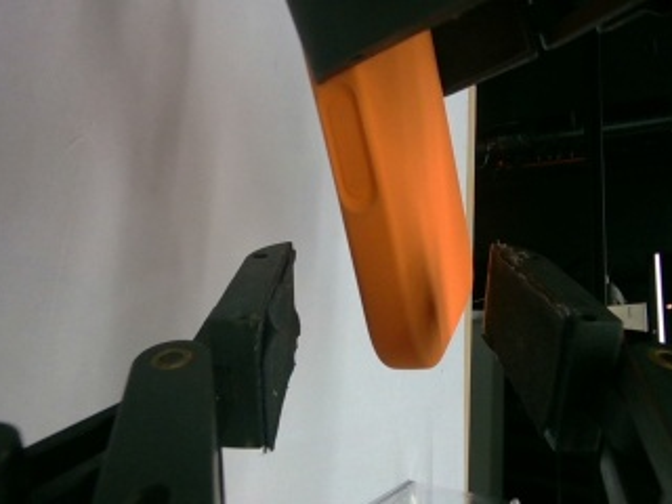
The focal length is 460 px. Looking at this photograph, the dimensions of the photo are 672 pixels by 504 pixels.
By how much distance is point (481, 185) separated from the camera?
2.092 metres

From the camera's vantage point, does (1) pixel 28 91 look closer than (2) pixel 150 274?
Yes

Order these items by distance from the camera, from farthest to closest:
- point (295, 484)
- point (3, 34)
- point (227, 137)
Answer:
1. point (295, 484)
2. point (227, 137)
3. point (3, 34)

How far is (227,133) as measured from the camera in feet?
0.621

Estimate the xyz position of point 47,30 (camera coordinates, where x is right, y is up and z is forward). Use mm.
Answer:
(-82, 63, 132)

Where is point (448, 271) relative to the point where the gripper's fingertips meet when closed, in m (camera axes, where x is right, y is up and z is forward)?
(0.017, 0.001, 0.008)

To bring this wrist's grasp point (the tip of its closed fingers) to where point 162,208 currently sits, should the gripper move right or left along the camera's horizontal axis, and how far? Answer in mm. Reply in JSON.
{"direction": "left", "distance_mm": 73}

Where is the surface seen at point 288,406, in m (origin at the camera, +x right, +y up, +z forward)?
(-0.022, -0.072, 0.215)

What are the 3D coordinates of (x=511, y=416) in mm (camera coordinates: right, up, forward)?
(704, -661, 1800)

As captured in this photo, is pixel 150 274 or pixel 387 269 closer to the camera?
pixel 387 269

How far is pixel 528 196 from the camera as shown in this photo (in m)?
1.972

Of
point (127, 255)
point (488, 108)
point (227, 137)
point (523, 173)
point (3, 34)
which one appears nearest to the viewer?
point (3, 34)

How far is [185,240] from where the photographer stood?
6.69 inches

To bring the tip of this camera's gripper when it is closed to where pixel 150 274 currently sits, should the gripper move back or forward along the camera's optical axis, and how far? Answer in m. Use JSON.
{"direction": "forward", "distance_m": 0.045}

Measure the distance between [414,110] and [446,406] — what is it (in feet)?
1.101

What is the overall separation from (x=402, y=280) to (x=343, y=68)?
4.4 centimetres

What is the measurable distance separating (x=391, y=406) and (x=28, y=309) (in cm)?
23.4

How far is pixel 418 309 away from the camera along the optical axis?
0.330 feet

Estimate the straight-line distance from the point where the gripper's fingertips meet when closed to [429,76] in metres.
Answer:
0.059

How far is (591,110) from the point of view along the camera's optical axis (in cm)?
111.5

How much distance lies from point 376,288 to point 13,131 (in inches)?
4.18

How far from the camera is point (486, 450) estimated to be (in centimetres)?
162.5

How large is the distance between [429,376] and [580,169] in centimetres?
189.5

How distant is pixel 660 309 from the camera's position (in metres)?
1.494

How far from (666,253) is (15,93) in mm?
1954

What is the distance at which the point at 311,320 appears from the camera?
0.233 meters

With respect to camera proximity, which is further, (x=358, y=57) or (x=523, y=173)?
(x=523, y=173)
